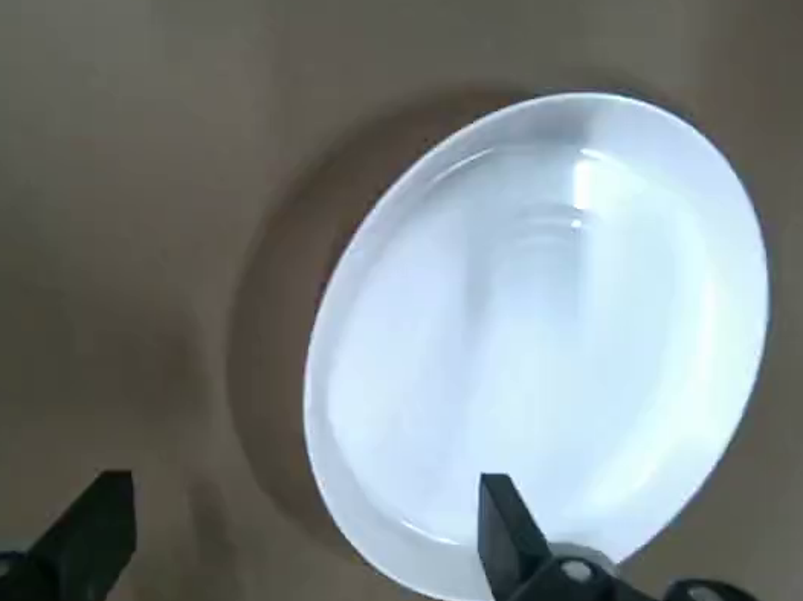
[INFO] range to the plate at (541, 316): 0.22 metres
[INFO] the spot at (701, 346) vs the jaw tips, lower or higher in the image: higher
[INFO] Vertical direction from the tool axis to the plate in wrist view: up
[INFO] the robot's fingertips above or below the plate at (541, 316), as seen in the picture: below
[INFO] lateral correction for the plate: 0.08 metres to the right
